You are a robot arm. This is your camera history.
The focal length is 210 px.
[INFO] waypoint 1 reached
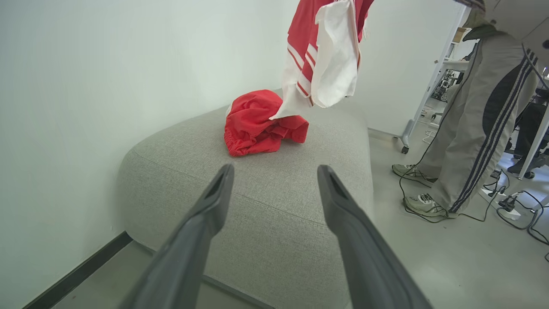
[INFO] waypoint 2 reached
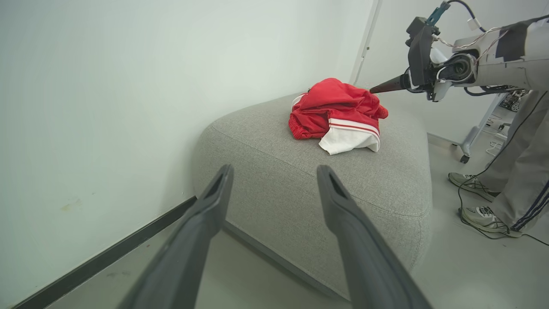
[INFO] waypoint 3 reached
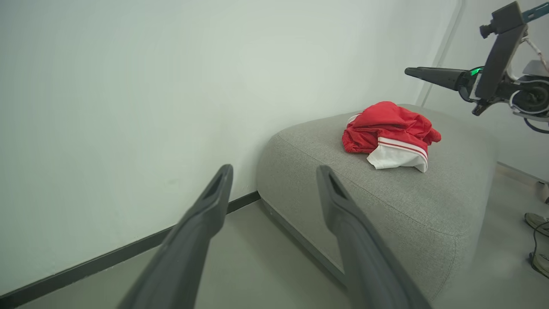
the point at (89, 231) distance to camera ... 0.46 metres
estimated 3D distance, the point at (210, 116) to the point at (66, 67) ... 0.28 metres
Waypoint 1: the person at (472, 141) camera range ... 0.74 metres
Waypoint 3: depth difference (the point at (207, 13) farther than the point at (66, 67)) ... 0.10 metres
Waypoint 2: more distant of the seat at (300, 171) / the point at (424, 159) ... the point at (424, 159)
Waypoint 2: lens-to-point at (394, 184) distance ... 0.39 metres
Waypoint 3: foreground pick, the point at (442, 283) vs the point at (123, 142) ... the point at (442, 283)
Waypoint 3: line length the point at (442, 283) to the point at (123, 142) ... 0.69 metres
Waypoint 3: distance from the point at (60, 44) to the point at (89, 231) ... 0.40 metres
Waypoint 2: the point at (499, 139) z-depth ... 2.18 metres
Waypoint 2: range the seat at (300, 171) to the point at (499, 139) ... 3.02 metres
